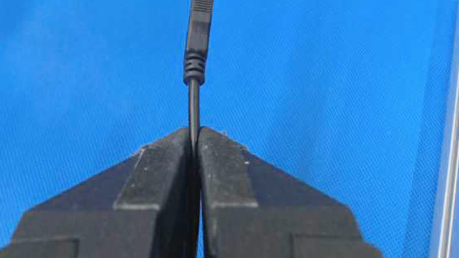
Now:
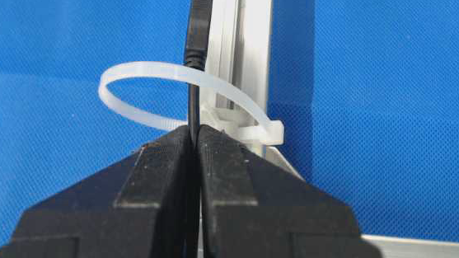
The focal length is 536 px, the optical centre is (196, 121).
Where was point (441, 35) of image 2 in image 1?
out of view
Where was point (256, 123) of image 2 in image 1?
out of view
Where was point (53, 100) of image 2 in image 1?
out of view
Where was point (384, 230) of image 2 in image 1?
out of view
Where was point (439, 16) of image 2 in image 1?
out of view
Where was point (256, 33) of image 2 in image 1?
out of view
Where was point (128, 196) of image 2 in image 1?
on the gripper
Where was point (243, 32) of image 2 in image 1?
out of view
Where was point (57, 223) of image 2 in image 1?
on the gripper
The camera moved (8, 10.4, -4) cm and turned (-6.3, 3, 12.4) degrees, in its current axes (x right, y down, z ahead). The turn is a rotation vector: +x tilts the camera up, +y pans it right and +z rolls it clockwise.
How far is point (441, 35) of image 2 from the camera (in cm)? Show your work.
Match in image 1: out of view, so can't triangulate
Depth ≈ 24.3 cm
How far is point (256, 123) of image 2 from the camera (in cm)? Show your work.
Match in image 1: out of view, so can't triangulate
Depth ≈ 19.2 cm
